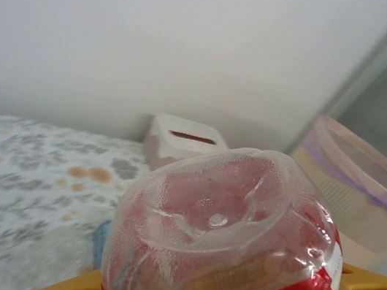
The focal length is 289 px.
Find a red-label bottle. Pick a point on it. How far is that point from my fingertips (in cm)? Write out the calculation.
Where the fingertips would meet: at (225, 272), depth ~ 9.3 cm
Red-label bottle: at (219, 238), depth ~ 6.5 cm
Forward = object depth - fingertip depth = 6.5 - 9.3 = -2.8 cm
Right of the fingertips ~ -0.2 cm
Down from the fingertips ~ -1.8 cm
Distance = sqrt(forward**2 + right**2 + down**2) = sqrt((-2.8)**2 + (-0.2)**2 + (-1.8)**2) = 3.3 cm
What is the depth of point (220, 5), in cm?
58.6
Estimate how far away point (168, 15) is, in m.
0.562
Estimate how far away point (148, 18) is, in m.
0.552
